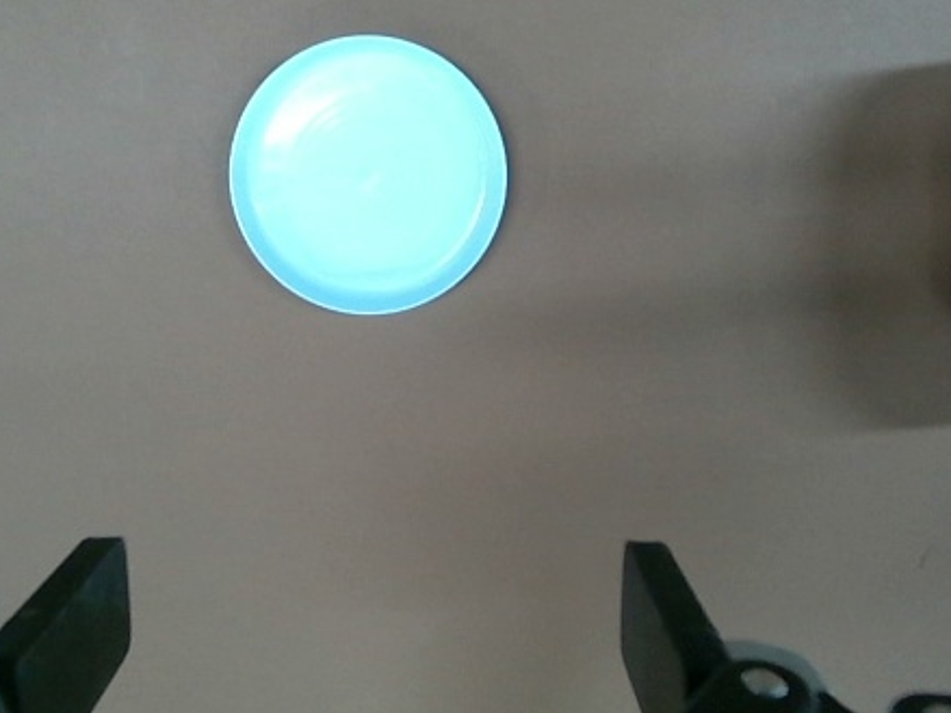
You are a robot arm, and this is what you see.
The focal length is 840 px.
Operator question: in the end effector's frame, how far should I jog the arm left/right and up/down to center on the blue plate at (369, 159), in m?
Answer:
Left 0.030 m; up 0.102 m.
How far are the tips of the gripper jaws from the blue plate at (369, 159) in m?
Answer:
0.432 m.
